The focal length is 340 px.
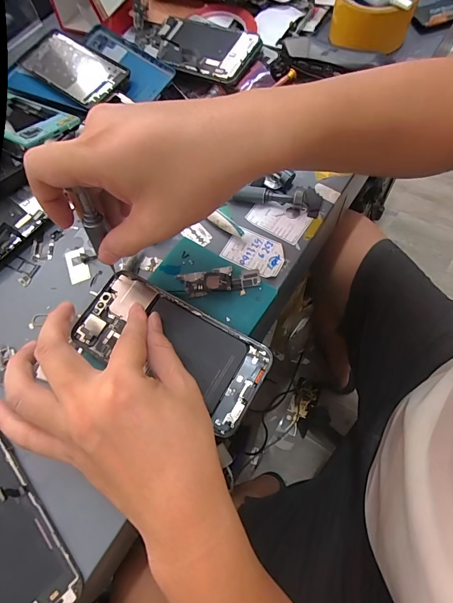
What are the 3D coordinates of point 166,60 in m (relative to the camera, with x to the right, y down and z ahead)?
(-0.073, -0.295, 0.410)

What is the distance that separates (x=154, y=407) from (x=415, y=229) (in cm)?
119.7

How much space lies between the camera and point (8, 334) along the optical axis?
1.045ft

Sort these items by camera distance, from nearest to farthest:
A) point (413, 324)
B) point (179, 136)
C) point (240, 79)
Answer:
point (179, 136) < point (240, 79) < point (413, 324)

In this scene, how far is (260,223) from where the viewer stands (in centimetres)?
34.2

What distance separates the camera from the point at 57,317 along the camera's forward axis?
240 millimetres

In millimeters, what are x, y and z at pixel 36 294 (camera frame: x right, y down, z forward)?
(-189, -7, 333)

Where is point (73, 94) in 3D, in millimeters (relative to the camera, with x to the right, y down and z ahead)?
(-189, -255, 414)

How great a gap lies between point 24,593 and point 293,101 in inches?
14.66

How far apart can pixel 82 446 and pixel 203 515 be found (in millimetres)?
80

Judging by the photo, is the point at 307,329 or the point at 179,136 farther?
the point at 307,329

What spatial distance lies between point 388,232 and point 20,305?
1.143m

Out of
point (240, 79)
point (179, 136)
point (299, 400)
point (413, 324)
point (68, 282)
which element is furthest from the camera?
point (299, 400)

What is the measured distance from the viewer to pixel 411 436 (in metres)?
0.342

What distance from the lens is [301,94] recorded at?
20.4cm

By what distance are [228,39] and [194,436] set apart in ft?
1.515

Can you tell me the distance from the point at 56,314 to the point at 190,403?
117mm

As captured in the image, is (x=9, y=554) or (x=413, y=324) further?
(x=413, y=324)

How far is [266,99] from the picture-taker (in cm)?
19.6

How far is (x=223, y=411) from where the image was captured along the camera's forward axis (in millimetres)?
257

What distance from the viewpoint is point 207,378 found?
0.864 feet

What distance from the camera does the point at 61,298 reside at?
1.082ft

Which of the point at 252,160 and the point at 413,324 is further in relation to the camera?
the point at 413,324
